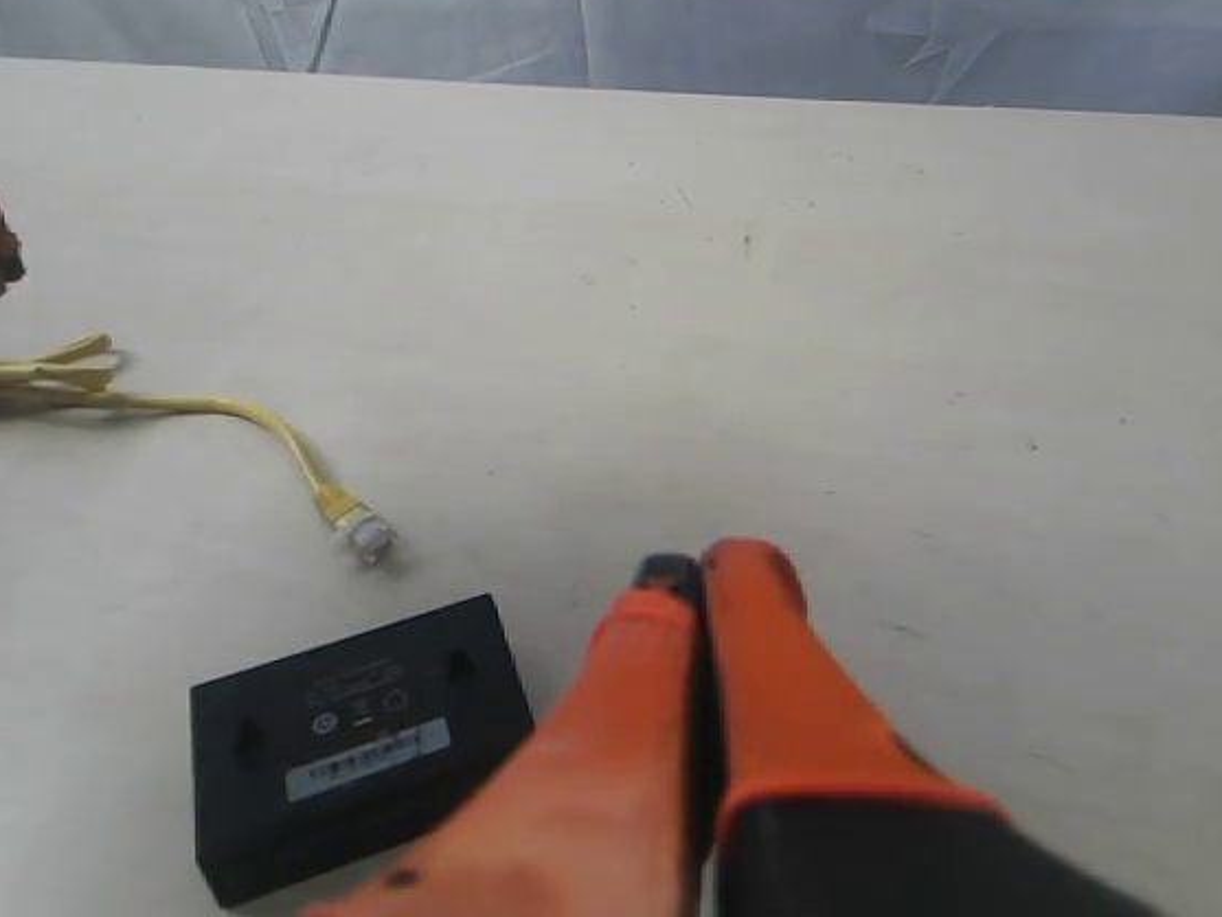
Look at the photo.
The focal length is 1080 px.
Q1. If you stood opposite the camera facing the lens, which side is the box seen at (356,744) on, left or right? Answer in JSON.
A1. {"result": "right"}

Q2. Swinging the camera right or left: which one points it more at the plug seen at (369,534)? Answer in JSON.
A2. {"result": "left"}

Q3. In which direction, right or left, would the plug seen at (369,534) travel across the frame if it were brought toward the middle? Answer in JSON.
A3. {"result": "right"}

